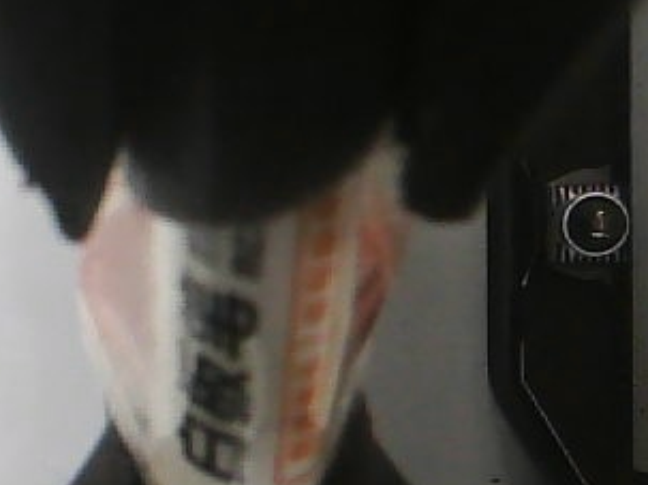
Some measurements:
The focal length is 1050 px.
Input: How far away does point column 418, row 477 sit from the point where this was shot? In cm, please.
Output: 104.5 centimetres.
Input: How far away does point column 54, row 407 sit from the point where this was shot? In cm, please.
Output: 34.0 centimetres.
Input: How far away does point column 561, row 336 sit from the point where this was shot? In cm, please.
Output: 91.4 centimetres.
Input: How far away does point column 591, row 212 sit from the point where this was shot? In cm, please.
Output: 85.6 centimetres.
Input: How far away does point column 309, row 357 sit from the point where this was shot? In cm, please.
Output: 8.7 centimetres.
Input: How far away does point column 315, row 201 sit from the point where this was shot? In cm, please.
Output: 7.8 centimetres.
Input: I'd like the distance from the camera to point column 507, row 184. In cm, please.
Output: 99.0 centimetres.
